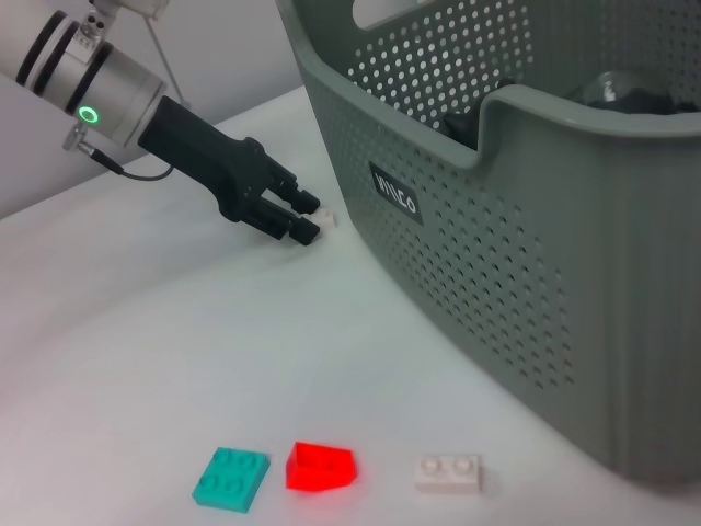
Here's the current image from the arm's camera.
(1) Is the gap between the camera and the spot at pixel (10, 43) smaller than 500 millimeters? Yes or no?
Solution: yes
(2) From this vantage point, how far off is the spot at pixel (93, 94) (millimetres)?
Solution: 431 millimeters
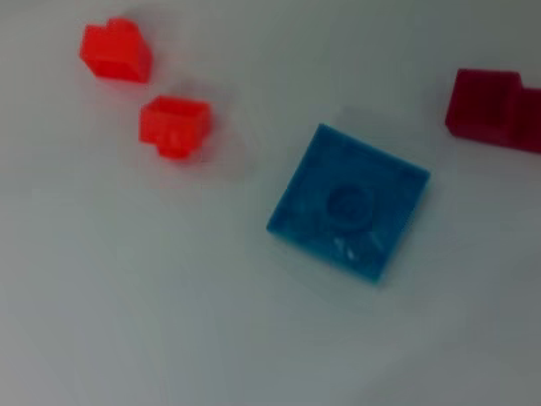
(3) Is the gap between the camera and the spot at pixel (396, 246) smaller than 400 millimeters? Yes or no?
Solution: yes
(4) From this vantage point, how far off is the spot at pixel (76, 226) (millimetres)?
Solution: 228 millimeters
